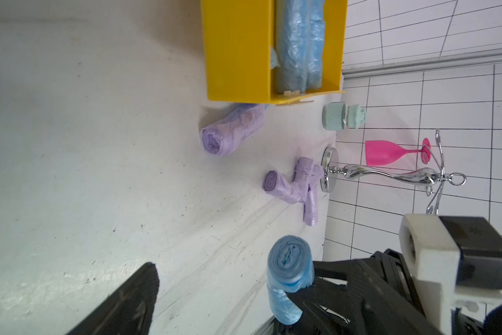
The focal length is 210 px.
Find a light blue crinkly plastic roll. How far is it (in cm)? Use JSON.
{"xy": [290, 265], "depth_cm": 16.9}
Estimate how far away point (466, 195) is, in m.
0.598
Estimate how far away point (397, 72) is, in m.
0.735
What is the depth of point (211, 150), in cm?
25.0
